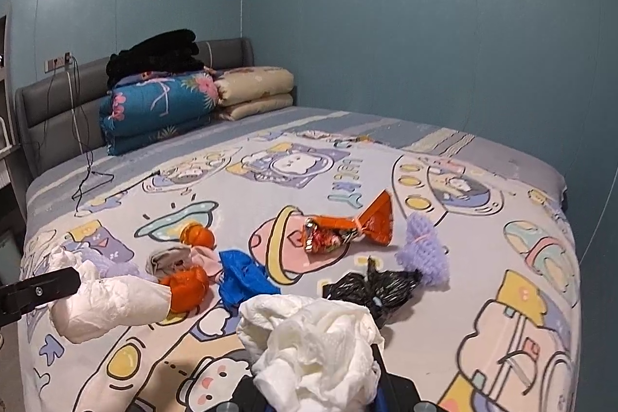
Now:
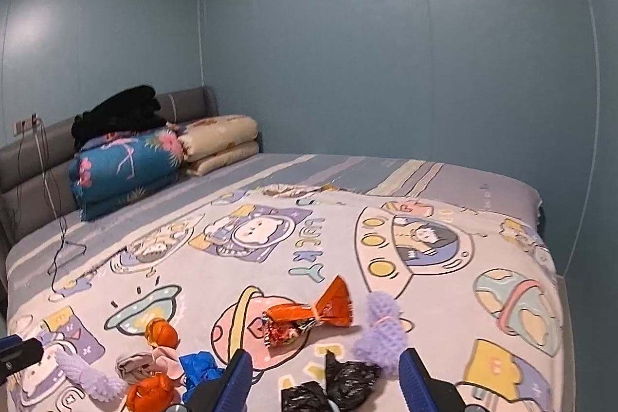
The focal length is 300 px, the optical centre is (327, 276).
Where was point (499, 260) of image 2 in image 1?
[526, 215]
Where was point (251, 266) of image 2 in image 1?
[290, 190]
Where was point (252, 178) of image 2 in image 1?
[287, 125]
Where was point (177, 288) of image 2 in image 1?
[214, 203]
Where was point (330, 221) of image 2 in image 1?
[367, 162]
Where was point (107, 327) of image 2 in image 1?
[137, 235]
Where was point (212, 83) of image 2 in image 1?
[251, 35]
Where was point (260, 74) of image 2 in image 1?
[301, 30]
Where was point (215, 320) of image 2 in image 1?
[254, 230]
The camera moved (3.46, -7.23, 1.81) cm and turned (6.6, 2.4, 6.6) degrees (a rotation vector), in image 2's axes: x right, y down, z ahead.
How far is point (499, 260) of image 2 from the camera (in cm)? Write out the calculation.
Match in image 1: (526, 215)
Lens distortion: too large to triangulate
Estimated depth ≈ 47.6 cm
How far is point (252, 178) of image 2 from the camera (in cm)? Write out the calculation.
Match in image 1: (287, 125)
Lens distortion: too large to triangulate
Estimated depth ≈ 135.1 cm
